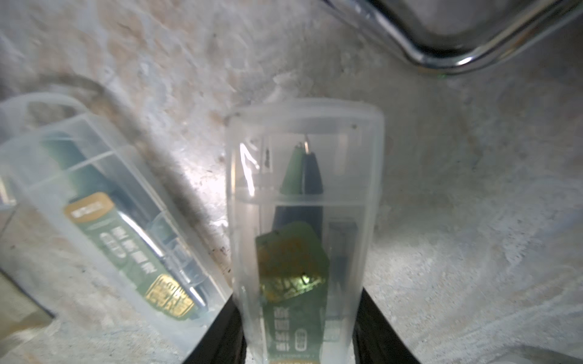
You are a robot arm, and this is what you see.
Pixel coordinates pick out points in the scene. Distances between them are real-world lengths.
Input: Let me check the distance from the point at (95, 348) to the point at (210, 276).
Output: 12.7 centimetres
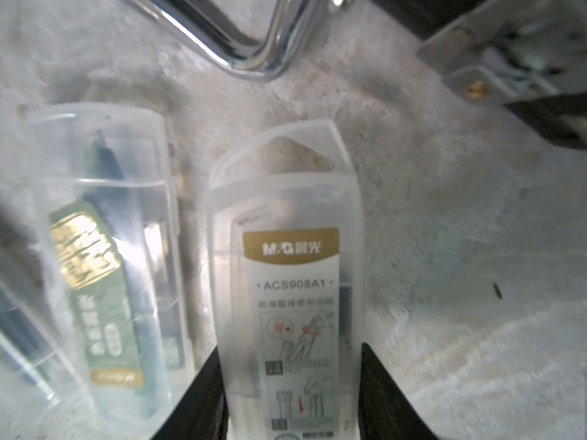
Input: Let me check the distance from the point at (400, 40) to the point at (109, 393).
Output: 16.6 centimetres
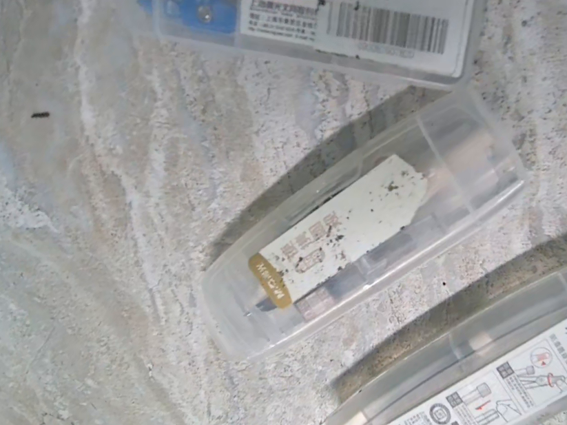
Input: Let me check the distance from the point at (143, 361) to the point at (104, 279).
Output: 3.9 centimetres
